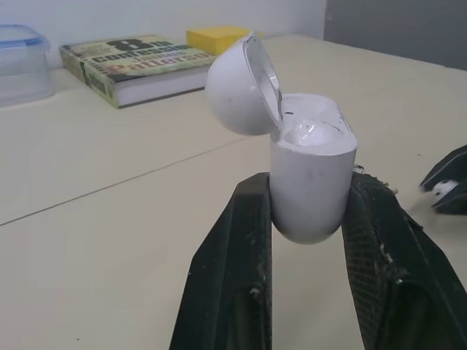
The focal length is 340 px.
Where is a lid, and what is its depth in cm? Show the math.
Location: (241, 90)
Edge pixels: (226, 50), (261, 134)
Apparent span = √((261 - 226)² + (134 - 50)²) = 91 px
Actual span ≈ 2.1 cm
Depth = focal length · actual span / apparent span = 340 · 2.1 / 91 = 7.8 cm
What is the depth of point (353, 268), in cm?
7.7
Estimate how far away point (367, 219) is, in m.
0.070
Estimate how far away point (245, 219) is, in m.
0.071
